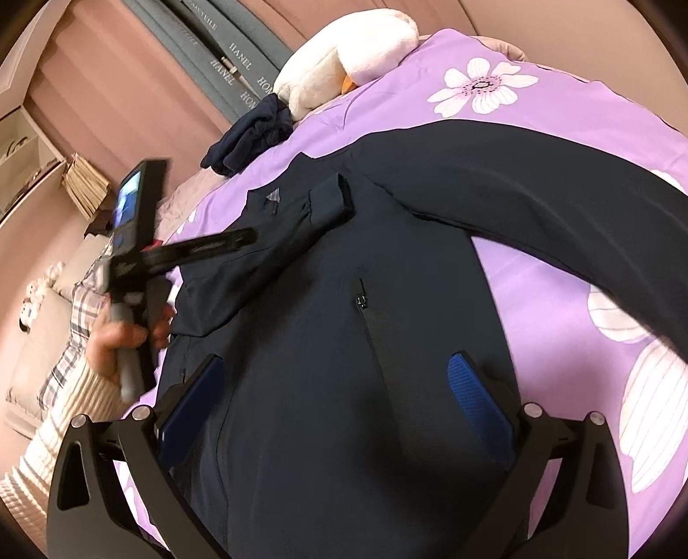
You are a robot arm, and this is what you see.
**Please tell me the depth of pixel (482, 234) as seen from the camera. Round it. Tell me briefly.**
I'd say 20 centimeters.

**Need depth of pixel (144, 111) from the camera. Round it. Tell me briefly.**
Maybe 96 centimeters.

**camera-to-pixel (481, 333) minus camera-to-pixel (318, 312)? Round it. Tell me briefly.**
Roughly -10 centimeters.

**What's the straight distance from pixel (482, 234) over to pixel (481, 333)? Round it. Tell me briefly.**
Somewhere around 9 centimeters.

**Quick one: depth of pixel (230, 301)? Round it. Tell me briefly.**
Looks like 36 centimeters.

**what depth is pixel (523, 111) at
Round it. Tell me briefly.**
Approximately 26 centimeters.

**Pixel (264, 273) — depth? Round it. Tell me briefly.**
Maybe 34 centimeters.

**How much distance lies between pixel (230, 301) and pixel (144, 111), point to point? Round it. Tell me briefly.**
My estimate is 148 centimeters.

